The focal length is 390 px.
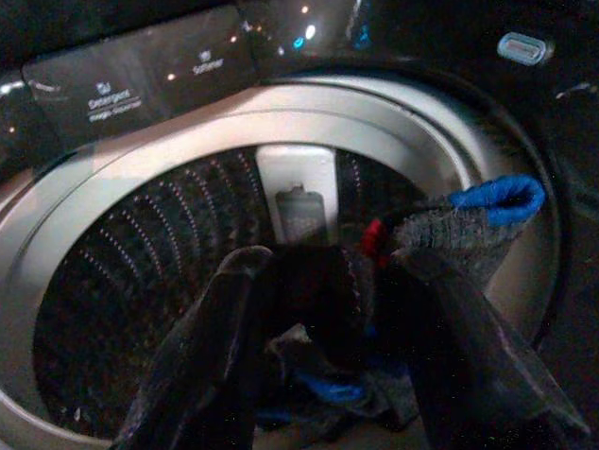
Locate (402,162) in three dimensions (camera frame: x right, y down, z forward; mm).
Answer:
(120, -72, 436)

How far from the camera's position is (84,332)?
45.6 cm

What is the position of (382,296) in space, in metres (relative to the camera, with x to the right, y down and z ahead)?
(0.019, 0.016, 0.087)

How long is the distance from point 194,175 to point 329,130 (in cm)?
19.9

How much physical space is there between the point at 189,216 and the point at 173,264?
83mm

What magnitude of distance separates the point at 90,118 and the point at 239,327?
330 millimetres

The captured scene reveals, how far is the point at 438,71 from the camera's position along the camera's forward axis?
1.041ft

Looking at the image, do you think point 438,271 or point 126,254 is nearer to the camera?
point 438,271

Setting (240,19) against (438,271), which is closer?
(438,271)

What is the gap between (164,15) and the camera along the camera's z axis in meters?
0.319

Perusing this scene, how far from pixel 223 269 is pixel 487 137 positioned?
0.991 feet

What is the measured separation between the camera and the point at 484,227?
4.12 inches

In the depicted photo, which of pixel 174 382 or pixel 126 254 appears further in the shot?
pixel 126 254

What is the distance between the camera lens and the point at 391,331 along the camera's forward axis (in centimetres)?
8.8

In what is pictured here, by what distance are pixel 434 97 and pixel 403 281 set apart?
0.311m

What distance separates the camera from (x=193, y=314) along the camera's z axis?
71 mm

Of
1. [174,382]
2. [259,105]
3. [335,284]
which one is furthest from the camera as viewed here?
[259,105]

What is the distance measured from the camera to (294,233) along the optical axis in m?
0.669

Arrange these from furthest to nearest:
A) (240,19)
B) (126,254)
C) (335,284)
1. (126,254)
2. (240,19)
3. (335,284)

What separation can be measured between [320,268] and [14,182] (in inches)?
14.64

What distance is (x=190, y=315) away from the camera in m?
0.071

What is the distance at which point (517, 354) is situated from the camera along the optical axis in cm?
6.1

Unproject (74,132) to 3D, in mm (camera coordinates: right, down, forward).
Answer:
(-194, -80, 329)
